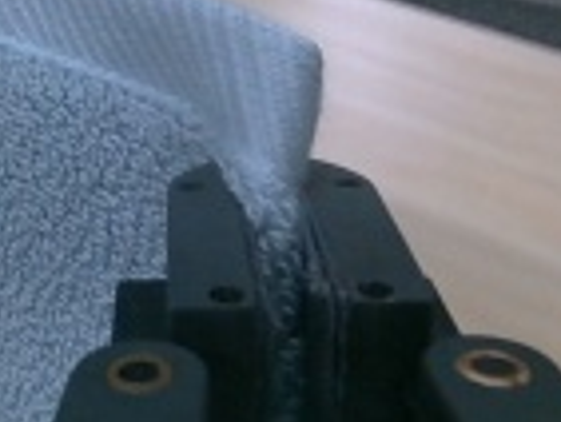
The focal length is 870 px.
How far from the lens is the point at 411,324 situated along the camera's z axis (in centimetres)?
7.9

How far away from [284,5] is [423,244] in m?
0.191

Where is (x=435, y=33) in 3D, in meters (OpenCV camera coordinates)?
(0.078, -0.091, 0.451)

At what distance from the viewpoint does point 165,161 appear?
115 mm

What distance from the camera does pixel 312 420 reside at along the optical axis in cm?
8.6

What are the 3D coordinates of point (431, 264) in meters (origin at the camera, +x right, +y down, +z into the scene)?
(0.057, 0.021, 0.345)

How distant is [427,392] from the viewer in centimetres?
7.2

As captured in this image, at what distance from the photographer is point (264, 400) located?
0.083 metres

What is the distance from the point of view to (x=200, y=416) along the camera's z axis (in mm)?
65

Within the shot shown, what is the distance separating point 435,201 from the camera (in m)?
0.368

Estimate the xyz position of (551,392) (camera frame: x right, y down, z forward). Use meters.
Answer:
(0.021, 0.014, 0.071)

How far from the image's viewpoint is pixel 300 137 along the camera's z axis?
108 millimetres

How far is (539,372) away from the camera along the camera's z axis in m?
0.073
